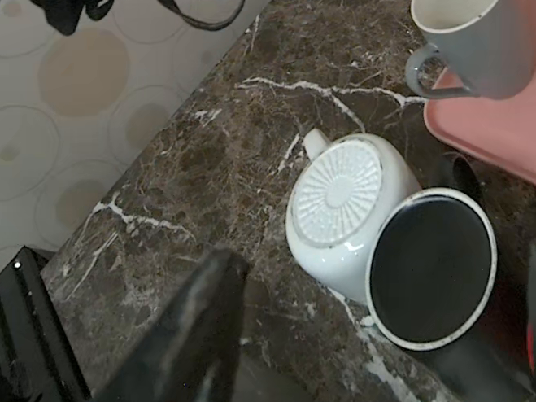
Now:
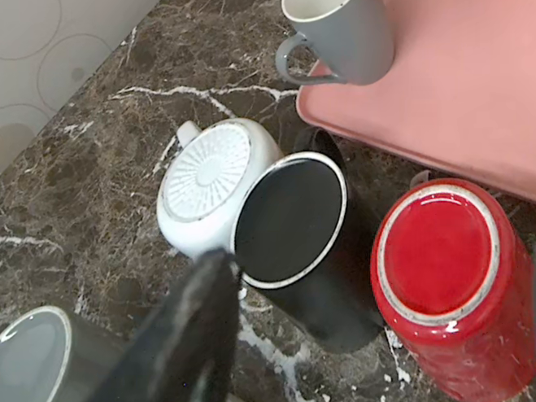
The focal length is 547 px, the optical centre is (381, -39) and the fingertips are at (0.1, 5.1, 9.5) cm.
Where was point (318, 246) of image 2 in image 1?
[467, 307]
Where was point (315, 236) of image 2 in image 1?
[462, 294]
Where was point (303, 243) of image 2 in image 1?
[449, 300]
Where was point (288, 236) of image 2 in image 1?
[431, 289]
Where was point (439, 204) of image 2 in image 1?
out of view
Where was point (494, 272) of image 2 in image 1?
out of view
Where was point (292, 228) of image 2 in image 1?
[436, 280]
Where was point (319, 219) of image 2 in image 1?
[466, 275]
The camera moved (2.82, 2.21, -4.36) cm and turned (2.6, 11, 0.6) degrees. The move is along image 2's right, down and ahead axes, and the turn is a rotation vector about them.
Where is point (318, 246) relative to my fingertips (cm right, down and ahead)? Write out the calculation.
In image 1: (467, 307)
Lens distortion: small
Without the rotation = (467, 307) rotated by (-2.6, -11, -0.6) degrees = (366, 338)
Disparity in y = 338 - 246 = 92 px
Pixels from centre = 338 - (-39) = 377 px
Depth = (focal length * move down - pixels from centre * move ahead) / disparity = (547 * 2.21 - 377 * (-4.36)) / 92 = (1208.87 - (-1643.72)) / 92 = 2852.59 / 92 = 31.0 cm
Right of the camera ~ -3.6 cm
Down from the camera ~ 15.1 cm
From the fingertips = (right, down, depth) - fingertips = (-3.6, 15.1, 31.0) - (0.1, 5.1, 9.5) = (-3.7, 10.0, 21.5) cm
Would the fingertips close on that exact spot? no
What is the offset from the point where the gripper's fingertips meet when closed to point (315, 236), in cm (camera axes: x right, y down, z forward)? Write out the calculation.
In image 1: (462, 294)
Lens distortion: small
Without the rotation = (462, 294) rotated by (-2.6, -11, -0.6) degrees = (361, 325)
Disparity in y = 325 - 236 = 89 px
Pixels from centre = 325 - (-39) = 364 px
Depth = (focal length * move down - pixels from centre * move ahead) / disparity = (547 * 2.21 - 364 * (-4.36)) / 89 = (1208.87 - (-1587.04)) / 89 = 2795.91 / 89 = 31.4 cm
Right of the camera ~ -3.9 cm
Down from the camera ~ 14.8 cm
From the fingertips = (right, down, depth) - fingertips = (-3.9, 14.8, 31.4) - (0.1, 5.1, 9.5) = (-4.0, 9.7, 21.9) cm
Would the fingertips close on that exact spot? no
